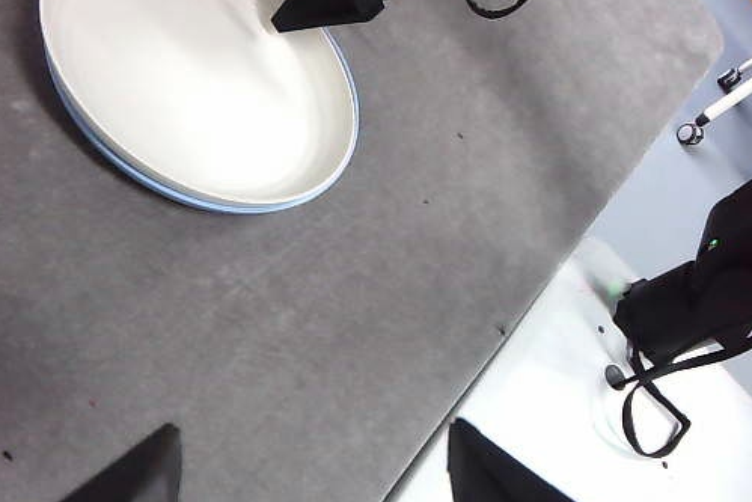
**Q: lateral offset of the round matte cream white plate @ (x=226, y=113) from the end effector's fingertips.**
5.9 centimetres to the left

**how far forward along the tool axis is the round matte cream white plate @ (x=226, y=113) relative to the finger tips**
34.4 centimetres

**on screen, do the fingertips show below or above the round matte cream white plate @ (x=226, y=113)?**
below

